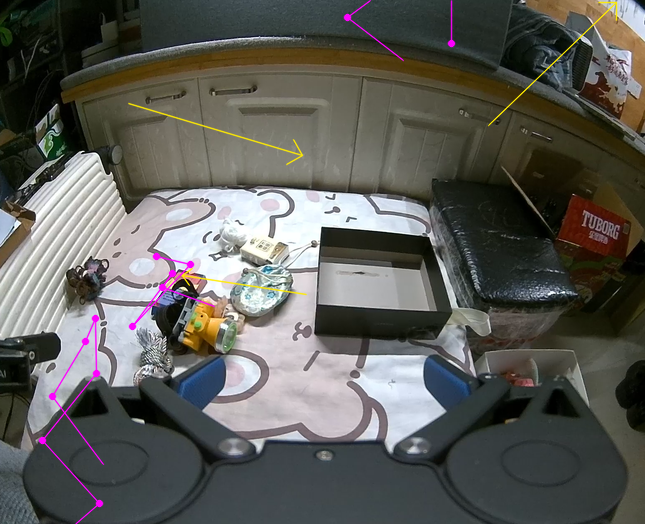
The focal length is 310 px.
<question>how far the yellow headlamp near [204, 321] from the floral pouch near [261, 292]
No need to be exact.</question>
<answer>102 millimeters</answer>
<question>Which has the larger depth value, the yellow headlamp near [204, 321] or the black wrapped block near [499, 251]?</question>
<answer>the black wrapped block</answer>
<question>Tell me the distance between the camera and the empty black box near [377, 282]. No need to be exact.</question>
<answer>486 millimeters</answer>
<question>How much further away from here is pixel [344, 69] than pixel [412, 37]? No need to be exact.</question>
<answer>85 millimeters</answer>
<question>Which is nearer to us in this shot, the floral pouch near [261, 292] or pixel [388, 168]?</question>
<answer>the floral pouch near [261, 292]</answer>
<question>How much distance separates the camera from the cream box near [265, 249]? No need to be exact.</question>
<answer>493 millimeters</answer>
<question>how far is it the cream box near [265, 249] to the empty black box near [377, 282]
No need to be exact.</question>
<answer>187 millimeters</answer>
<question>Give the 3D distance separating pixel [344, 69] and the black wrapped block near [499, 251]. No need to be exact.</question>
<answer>415 millimeters</answer>
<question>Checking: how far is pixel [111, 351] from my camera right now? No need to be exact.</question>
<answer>351 millimeters</answer>
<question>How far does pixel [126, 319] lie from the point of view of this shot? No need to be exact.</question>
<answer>391 millimeters</answer>
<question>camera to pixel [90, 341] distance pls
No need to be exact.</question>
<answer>353 millimeters</answer>
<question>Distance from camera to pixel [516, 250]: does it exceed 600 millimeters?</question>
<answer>no</answer>
